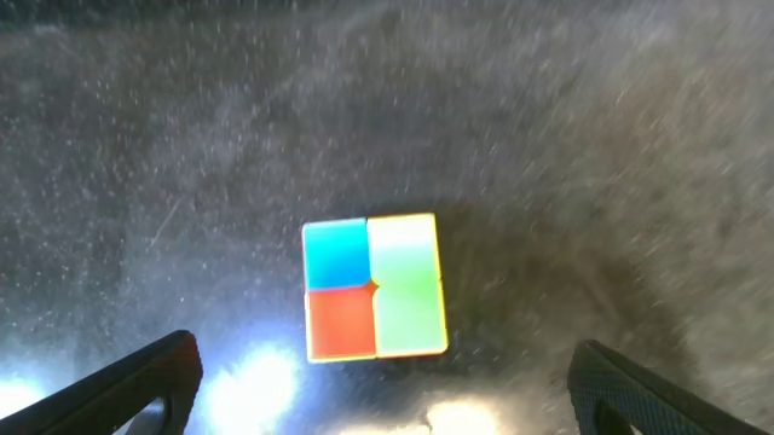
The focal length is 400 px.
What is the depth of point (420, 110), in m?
0.21
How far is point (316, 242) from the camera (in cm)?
15.0
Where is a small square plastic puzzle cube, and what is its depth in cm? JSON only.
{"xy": [371, 267], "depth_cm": 14.6}
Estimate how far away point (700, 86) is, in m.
0.20
